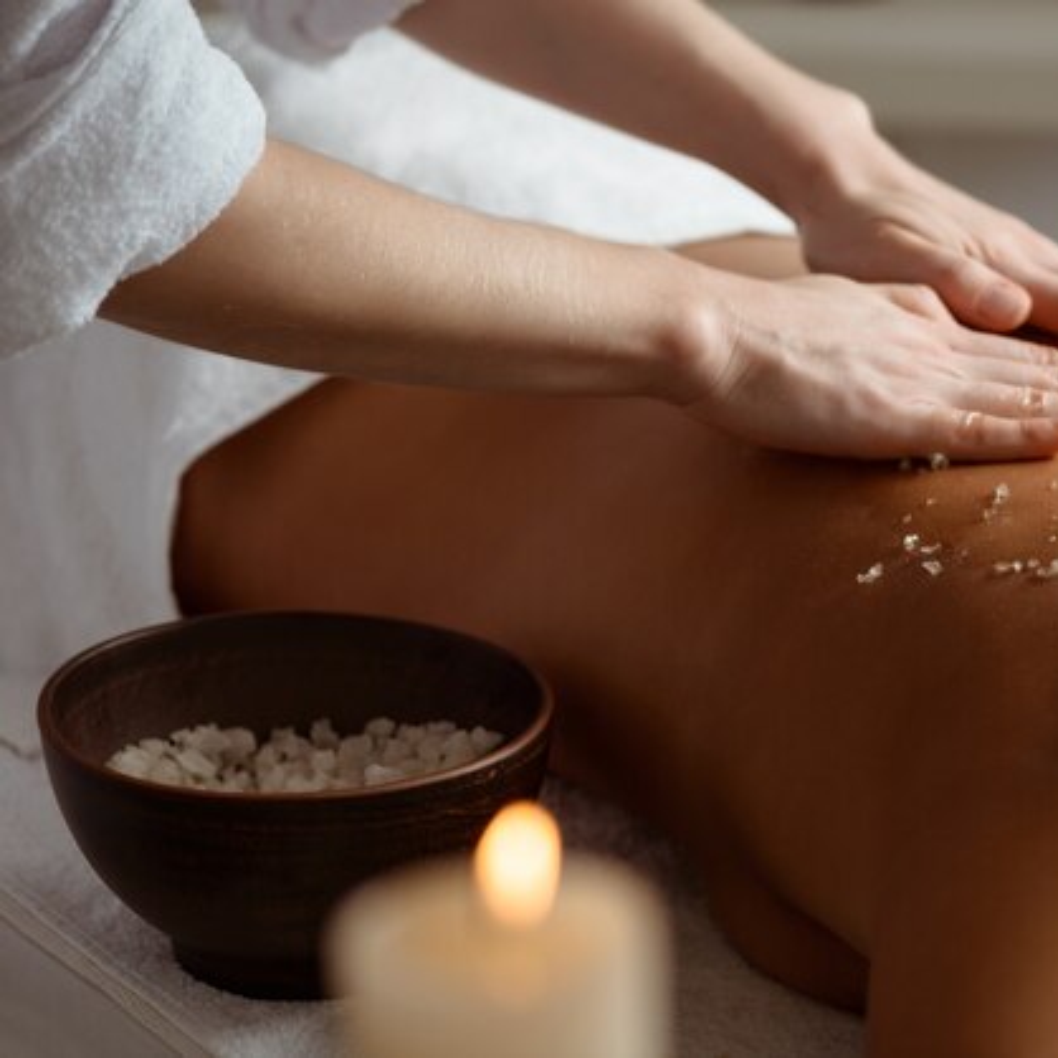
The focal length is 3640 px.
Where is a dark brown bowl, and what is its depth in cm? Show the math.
Location: (277, 841)
Opposite edges: (69, 826), (550, 709)
Size in the image = sqrt((550 - 69)^2 + (826 - 709)^2) = 495 px
True size ≈ 14.5 cm
Depth = focal length * true size / size in the image = 3640 * 14.5 / 495 = 106.6 cm
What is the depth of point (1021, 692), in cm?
103.8
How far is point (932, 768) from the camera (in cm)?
103.6
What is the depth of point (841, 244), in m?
1.262
